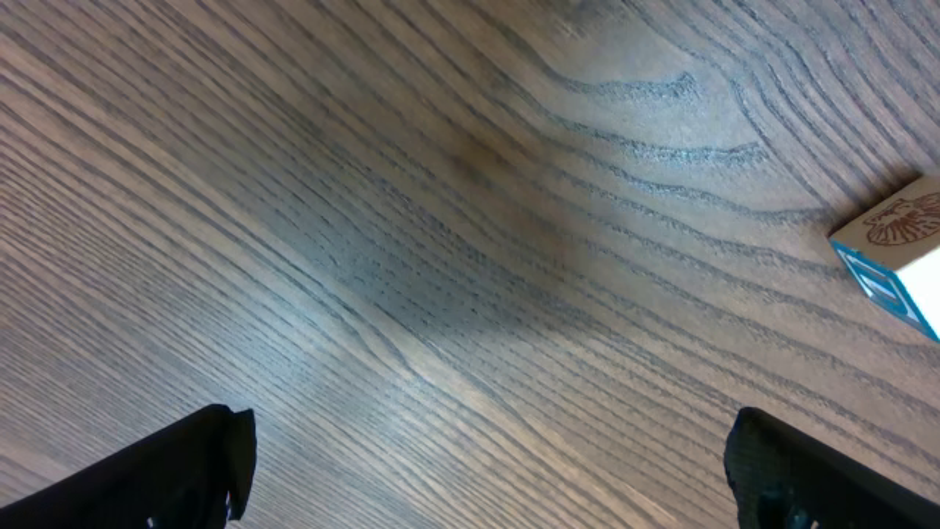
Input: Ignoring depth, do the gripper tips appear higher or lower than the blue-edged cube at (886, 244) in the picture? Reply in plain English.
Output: The gripper tips are lower in the picture.
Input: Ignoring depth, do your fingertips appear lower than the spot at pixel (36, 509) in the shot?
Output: No.
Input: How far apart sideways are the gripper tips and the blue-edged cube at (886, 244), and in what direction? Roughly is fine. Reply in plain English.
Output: Roughly 11cm right for the blue-edged cube at (886, 244).
